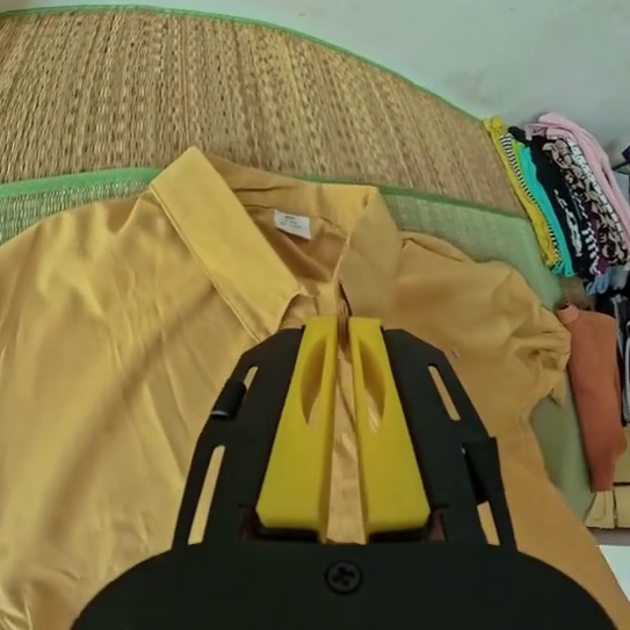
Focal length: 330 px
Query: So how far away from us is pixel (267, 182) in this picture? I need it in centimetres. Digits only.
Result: 27
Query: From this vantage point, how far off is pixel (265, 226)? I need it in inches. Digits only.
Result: 10
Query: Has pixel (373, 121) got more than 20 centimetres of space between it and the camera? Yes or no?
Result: yes
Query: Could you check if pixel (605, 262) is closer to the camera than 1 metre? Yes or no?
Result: yes
